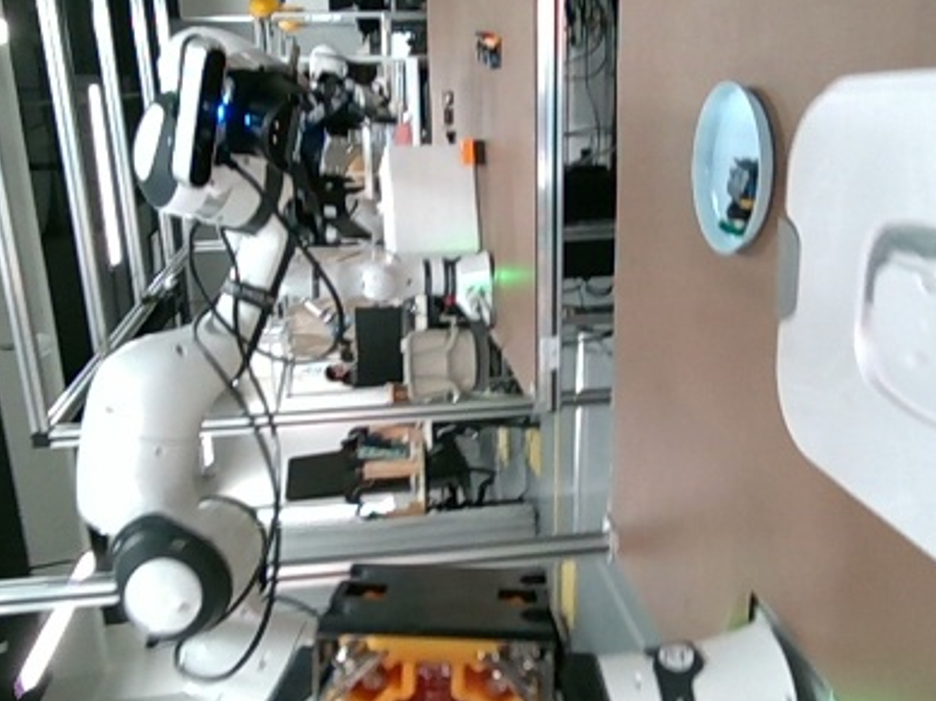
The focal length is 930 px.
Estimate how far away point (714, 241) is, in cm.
106.8
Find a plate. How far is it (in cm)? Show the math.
Pixel: (730, 164)
Edge pixels: (733, 82), (733, 253)
Apparent size = 253 - 82 = 171 px
Physical size ~ 18.3 cm
Distance from the camera = focal length * physical size / apparent size = 930 * 18.3 / 171 = 99.5 cm
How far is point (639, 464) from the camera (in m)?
1.470
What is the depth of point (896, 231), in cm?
47.8
